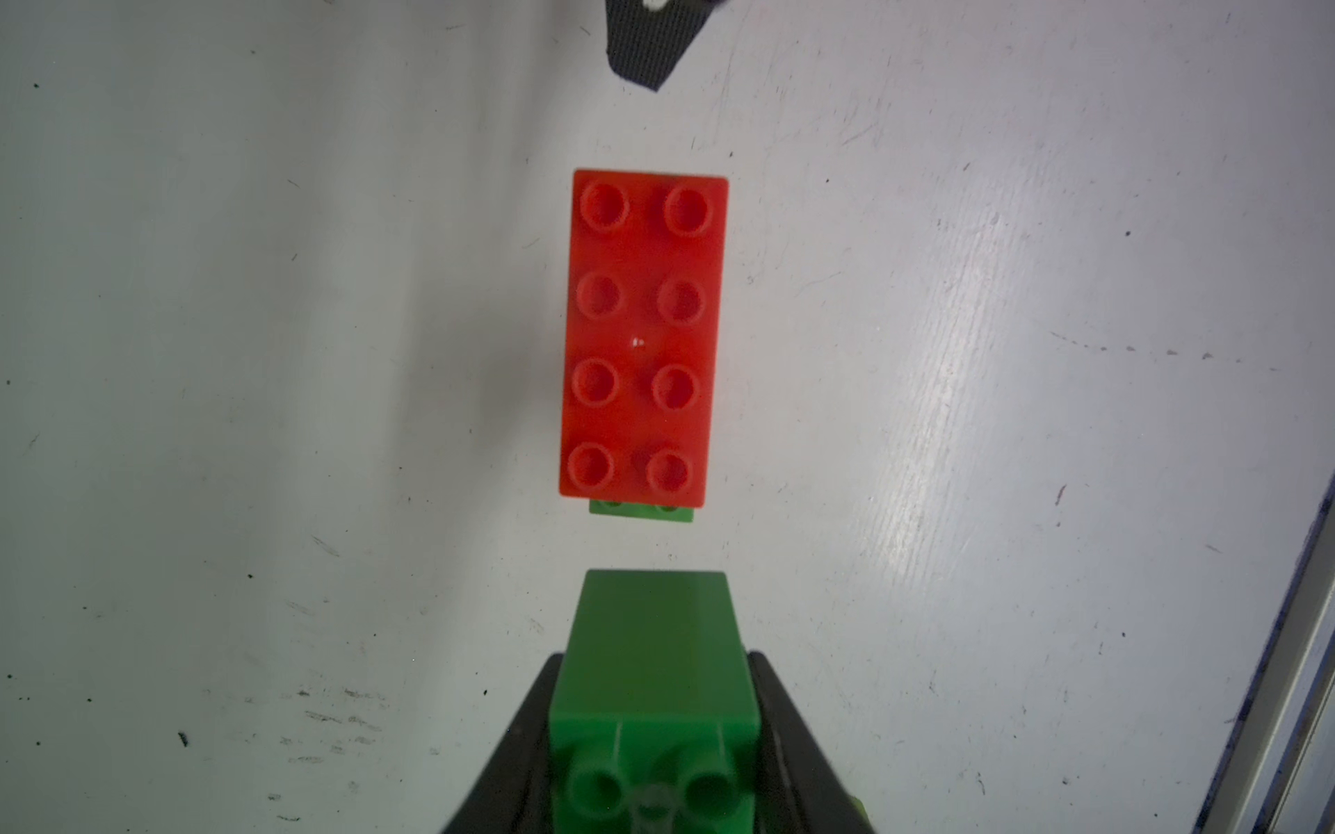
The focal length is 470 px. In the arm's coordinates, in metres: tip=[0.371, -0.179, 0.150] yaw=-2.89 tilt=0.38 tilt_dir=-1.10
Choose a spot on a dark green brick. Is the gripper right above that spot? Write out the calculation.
Dark green brick: pixel (654, 643)
Spot straight below the gripper: (661, 675)
Error right in the picture ≈ 0.000 m
Error up in the picture ≈ 0.011 m
Picture right, in the arm's axes = (cos(yaw), sin(yaw)) = (cos(-2.89), sin(-2.89)) = (-0.969, -0.249)
Picture up, in the arm's axes = (-sin(yaw), cos(yaw)) = (0.249, -0.969)
Move = error right × picture right + error up × picture up = 0.000 × (-0.969, -0.249) + 0.011 × (0.249, -0.969) = (0.003, -0.011) m
Goal = tip + move = (0.371, -0.179) + (0.003, -0.011) = (0.374, -0.190) m
Length of the move = √(0.003² + (-0.011)²) = 0.011 m
Lined up (within 0.02 m)? 0.011 < 0.02, so yes
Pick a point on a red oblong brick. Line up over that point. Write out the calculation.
Red oblong brick: pixel (644, 336)
Spot straight below the gripper: (661, 675)
Error right in the picture ≈ -0.003 m
Error up in the picture ≈ 0.065 m
Picture right, in the arm's axes = (cos(yaw), sin(yaw)) = (cos(-2.89), sin(-2.89)) = (-0.969, -0.249)
Picture up, in the arm's axes = (-sin(yaw), cos(yaw)) = (0.249, -0.969)
Move = error right × picture right + error up × picture up = -0.003 × (-0.969, -0.249) + 0.065 × (0.249, -0.969) = (0.019, -0.062) m
Goal = tip + move = (0.371, -0.179) + (0.019, -0.062) = (0.390, -0.241) m
Length of the move = √(0.019² + (-0.062)²) = 0.065 m
Lined up before the move (within 0.02 m)? 0.065 ≥ 0.02, so no
